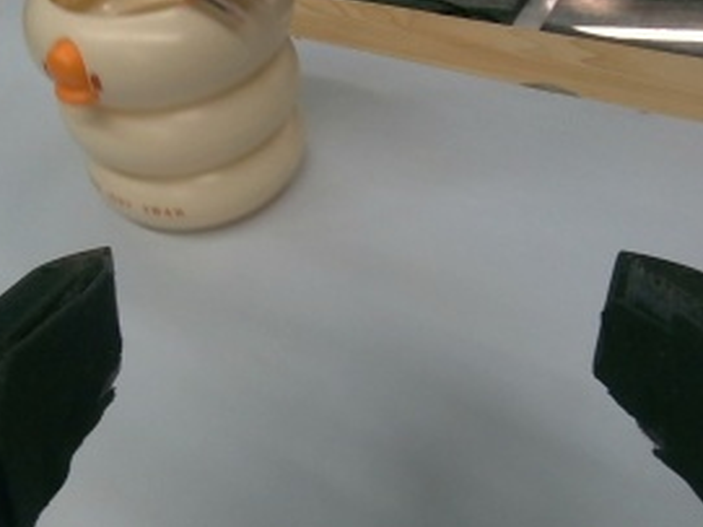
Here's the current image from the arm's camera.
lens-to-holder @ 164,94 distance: 187 mm
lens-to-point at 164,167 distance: 211 mm
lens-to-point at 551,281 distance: 228 mm
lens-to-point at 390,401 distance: 196 mm
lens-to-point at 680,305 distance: 77 mm
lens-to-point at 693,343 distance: 76 mm
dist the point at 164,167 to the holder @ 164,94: 33 mm
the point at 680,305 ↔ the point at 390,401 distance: 129 mm
